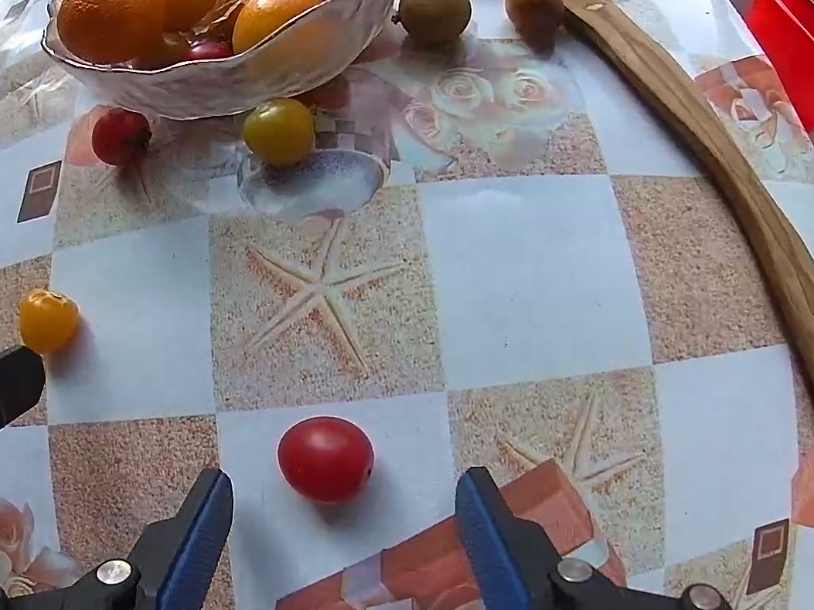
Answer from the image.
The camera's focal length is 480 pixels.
**Question:** Jaw opening for the red tomato, in centimetres? Digits only.
**Answer:** 2.4

